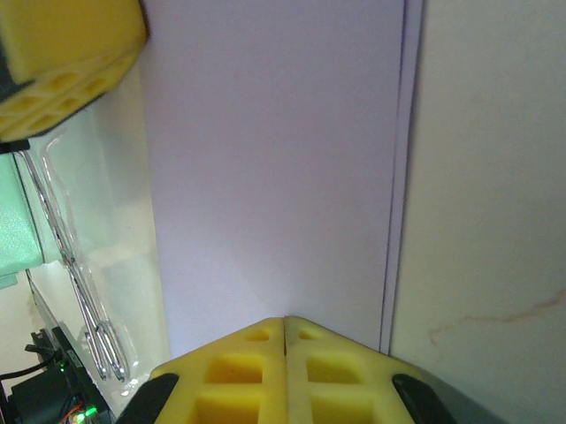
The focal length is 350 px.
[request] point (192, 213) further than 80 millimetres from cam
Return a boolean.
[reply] true
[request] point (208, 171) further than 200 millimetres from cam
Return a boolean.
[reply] false
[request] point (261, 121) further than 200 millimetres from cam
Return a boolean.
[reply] false
